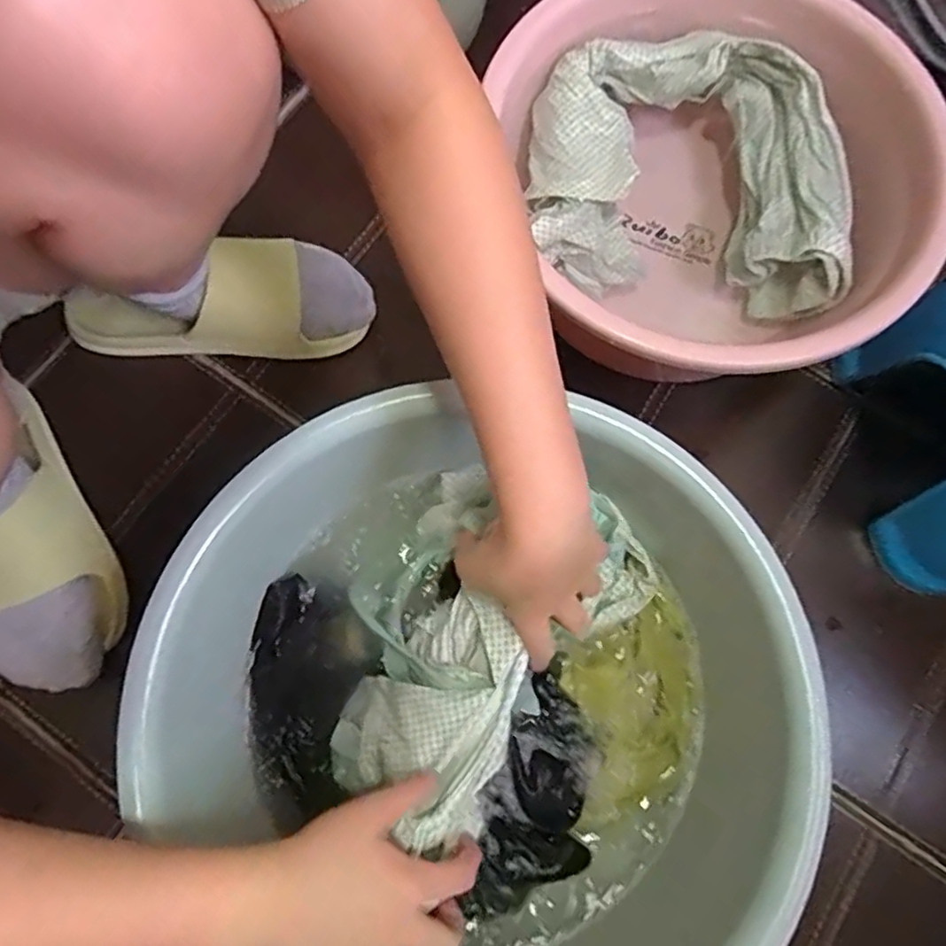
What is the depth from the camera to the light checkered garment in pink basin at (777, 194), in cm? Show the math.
Edges: (525, 190), (852, 190)
Actual span across the view ~ 25.9 cm
Apparent span = 852 - 525 = 327 px
Focal length ~ 650 px
Depth = focal length * actual span / apparent span = 650 * 25.9 / 327 = 51.5 cm
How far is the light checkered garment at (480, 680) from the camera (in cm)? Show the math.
Edges: (626, 520), (394, 835)
Actual span across the view ~ 26.9 cm
Apparent span = sqrt((626 - 394)**2 + (835 - 520)**2) = 391 px
Depth = focal length * actual span / apparent span = 650 * 26.9 / 391 = 44.7 cm
